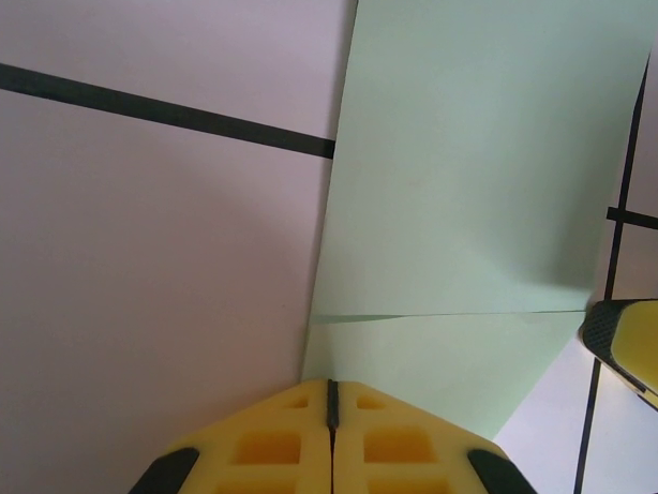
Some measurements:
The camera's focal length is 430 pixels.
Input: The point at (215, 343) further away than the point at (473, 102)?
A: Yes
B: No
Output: B: No
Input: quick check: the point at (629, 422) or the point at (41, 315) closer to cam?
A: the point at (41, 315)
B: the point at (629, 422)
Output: A: the point at (41, 315)
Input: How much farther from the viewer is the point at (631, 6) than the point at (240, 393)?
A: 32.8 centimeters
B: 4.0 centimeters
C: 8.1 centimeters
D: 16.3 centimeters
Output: B: 4.0 centimeters
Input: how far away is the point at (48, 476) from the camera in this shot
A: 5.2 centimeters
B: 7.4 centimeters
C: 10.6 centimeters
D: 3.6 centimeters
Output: B: 7.4 centimeters
